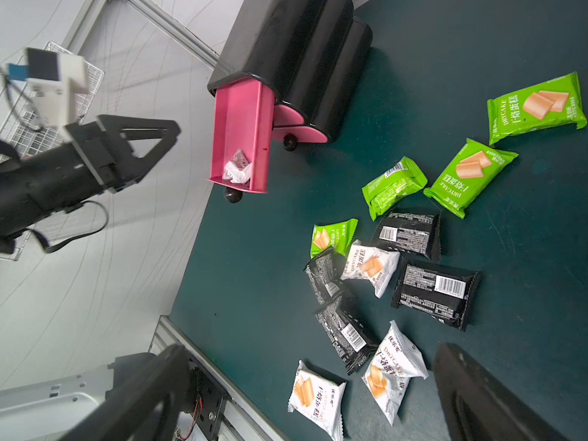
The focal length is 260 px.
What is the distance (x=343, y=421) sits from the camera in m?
0.308

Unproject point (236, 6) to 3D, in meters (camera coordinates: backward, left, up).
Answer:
(-0.669, 0.146, 0.515)

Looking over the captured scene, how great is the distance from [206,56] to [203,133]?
0.219m

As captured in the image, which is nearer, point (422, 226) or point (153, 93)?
point (422, 226)

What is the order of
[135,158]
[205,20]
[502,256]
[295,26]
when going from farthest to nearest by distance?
[205,20] > [295,26] > [135,158] > [502,256]

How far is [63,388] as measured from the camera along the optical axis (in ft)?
1.250

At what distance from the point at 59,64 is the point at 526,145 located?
0.501 metres

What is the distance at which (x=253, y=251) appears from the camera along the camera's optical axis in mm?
540

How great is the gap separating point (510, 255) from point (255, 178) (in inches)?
12.34

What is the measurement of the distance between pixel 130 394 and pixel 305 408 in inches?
12.67

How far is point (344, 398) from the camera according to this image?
31.5cm

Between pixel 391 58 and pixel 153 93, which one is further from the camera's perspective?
pixel 153 93

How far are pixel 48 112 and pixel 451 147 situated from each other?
0.461m

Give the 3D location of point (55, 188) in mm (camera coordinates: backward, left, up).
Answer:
(-279, 244, 31)

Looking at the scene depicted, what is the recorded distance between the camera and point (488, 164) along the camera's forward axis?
0.867ft

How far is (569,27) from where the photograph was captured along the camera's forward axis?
0.257 meters

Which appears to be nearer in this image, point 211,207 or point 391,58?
point 391,58

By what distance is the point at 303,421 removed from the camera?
34.5 cm

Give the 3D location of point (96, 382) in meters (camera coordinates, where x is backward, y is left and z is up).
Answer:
(-0.395, 0.284, -0.217)

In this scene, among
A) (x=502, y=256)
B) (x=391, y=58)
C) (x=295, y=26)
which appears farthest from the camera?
(x=391, y=58)

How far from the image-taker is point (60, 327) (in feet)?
2.241

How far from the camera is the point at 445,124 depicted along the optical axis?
325 mm

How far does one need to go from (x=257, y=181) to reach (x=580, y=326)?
0.363 meters
